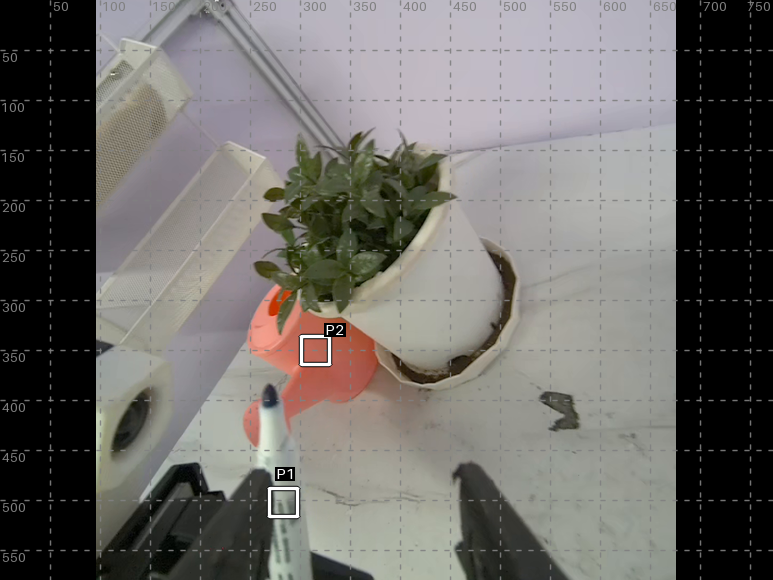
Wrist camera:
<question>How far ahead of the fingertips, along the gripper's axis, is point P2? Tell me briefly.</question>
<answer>Estimated 228 mm.</answer>
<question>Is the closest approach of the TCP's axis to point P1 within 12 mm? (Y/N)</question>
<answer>N</answer>
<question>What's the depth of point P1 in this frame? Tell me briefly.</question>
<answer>Estimated at 107 mm.</answer>
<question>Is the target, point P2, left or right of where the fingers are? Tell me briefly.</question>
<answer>Left, judging by the image.</answer>
